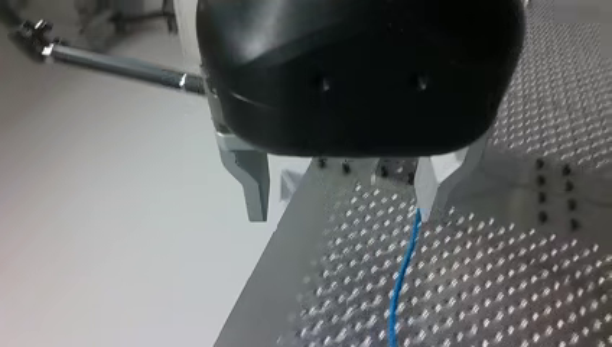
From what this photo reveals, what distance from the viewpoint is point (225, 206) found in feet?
4.734

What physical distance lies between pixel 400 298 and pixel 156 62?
1.937 metres

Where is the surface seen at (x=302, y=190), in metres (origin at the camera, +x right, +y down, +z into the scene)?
(-0.009, 0.003, 0.479)

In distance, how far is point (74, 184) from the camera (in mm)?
1515

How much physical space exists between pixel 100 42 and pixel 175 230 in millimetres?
1239

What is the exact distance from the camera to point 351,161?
1.688ft

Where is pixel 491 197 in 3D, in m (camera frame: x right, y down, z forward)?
(0.197, 0.011, 0.479)

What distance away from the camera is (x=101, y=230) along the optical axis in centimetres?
137.2

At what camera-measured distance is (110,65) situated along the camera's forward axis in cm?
71.5

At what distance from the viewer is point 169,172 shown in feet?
5.085

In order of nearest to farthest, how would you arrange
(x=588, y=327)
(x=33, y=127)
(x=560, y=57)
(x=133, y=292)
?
(x=588, y=327) < (x=560, y=57) < (x=133, y=292) < (x=33, y=127)

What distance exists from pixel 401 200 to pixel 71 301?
1.084 m

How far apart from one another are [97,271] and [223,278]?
36.3cm

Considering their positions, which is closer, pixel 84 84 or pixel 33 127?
pixel 33 127

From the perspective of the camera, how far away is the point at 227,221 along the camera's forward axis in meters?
1.397

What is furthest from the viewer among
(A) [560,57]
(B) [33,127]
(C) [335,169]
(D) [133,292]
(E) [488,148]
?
(B) [33,127]

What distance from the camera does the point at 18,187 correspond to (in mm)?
1501

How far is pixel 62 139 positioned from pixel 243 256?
0.913m

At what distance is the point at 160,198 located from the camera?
1.466 metres

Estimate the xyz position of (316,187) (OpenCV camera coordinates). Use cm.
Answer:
(0.6, 0.0, 48.2)

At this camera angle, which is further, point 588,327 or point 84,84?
point 84,84

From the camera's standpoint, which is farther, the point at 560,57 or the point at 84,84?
the point at 84,84

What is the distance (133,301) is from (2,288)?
380 mm
